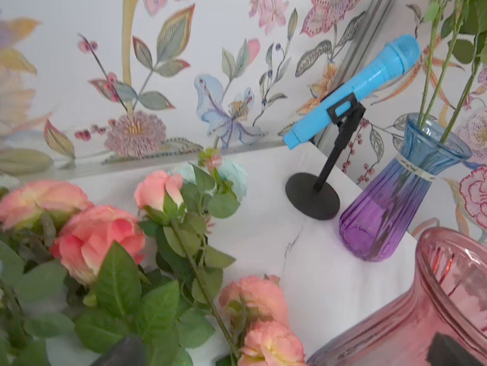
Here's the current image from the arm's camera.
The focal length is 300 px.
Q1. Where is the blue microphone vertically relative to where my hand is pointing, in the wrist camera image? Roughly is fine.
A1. 51 millimeters up

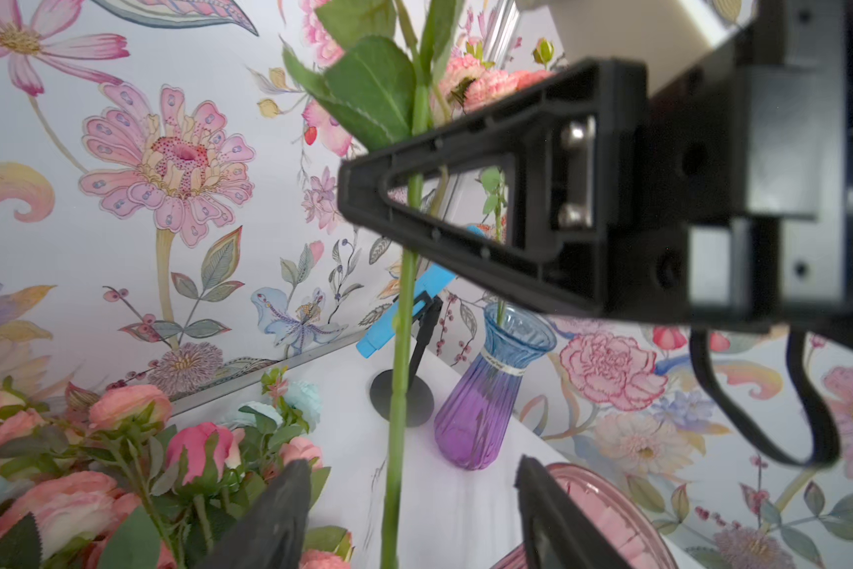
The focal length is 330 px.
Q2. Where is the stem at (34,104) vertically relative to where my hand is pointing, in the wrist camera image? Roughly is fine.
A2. 92 millimeters up

